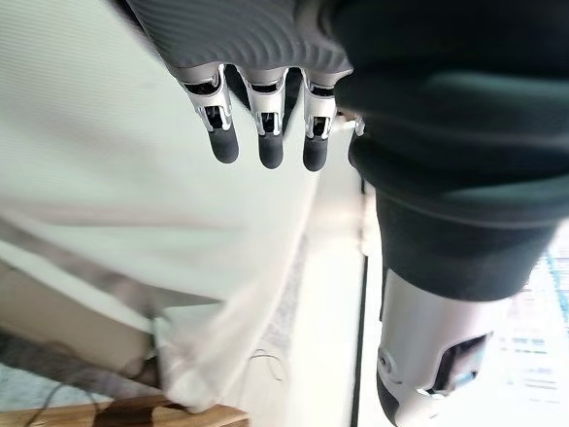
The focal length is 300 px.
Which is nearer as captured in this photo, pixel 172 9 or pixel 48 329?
pixel 172 9

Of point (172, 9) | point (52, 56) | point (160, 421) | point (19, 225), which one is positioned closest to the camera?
point (172, 9)

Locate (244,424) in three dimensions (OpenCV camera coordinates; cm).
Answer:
(-8.0, 41.9, 58.6)

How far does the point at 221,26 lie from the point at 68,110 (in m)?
0.21

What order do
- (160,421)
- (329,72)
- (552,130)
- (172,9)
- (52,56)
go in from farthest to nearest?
(160,421) > (52,56) > (329,72) > (172,9) > (552,130)

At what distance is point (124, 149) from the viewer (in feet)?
0.83

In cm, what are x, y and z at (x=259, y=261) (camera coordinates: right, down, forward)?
(-3.2, 6.1, 38.3)

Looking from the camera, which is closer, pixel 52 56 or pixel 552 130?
pixel 552 130

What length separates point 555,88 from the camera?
42 mm

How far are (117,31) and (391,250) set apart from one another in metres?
0.25

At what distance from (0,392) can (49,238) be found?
0.35 meters

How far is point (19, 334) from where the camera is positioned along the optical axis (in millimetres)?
310

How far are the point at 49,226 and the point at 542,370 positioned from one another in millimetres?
2282

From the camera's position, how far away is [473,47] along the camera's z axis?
0.144ft

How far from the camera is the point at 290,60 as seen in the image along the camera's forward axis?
8.0 cm

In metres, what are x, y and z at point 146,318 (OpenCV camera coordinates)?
(-0.182, 0.139, 0.396)

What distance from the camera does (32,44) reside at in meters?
0.20

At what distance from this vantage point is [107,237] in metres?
0.29

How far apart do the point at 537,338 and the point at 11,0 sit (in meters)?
2.40

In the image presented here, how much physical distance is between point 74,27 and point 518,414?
225.1cm

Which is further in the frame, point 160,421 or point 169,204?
point 160,421

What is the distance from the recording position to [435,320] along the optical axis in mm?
60

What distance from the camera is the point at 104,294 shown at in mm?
351
